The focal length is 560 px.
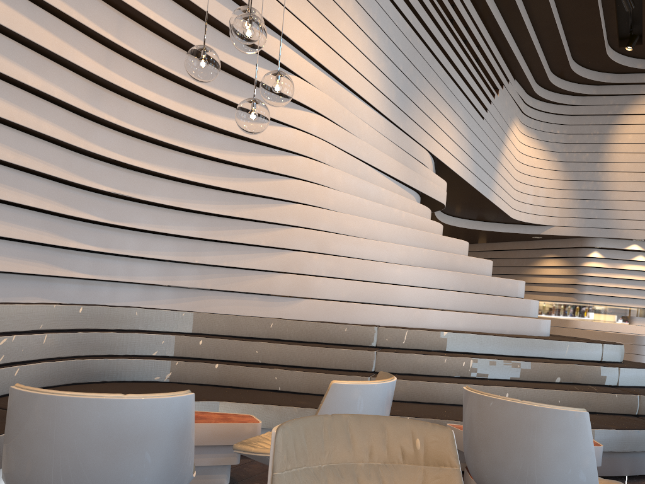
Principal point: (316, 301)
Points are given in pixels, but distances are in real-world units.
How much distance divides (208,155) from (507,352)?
9.54 feet

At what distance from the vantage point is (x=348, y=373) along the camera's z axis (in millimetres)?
4154

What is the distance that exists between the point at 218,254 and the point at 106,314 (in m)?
0.89

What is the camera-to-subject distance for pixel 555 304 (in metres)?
12.3

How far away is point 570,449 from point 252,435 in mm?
1642

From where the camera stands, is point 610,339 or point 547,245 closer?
point 610,339

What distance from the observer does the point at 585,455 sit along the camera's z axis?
7.15 ft

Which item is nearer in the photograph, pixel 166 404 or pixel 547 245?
pixel 166 404

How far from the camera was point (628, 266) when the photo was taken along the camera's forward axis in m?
11.0

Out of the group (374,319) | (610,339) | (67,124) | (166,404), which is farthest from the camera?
(610,339)

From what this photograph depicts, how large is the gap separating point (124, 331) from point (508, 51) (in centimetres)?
776

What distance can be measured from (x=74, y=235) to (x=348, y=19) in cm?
284

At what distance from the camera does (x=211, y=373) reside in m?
4.06

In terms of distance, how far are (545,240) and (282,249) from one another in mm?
8918

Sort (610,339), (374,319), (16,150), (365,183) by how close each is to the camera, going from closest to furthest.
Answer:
(16,150)
(374,319)
(365,183)
(610,339)

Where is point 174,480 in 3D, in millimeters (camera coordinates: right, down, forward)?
(-463, 585, 1822)

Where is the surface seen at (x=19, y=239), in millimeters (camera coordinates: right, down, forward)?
(-1600, -339, 2994)

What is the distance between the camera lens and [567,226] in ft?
35.5

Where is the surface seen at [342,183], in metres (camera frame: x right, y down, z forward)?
(0.22, -0.99, 4.62)

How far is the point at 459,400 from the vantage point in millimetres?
4167

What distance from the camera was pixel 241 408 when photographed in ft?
11.9

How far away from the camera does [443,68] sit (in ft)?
21.9

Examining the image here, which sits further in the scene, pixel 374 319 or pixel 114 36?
pixel 374 319
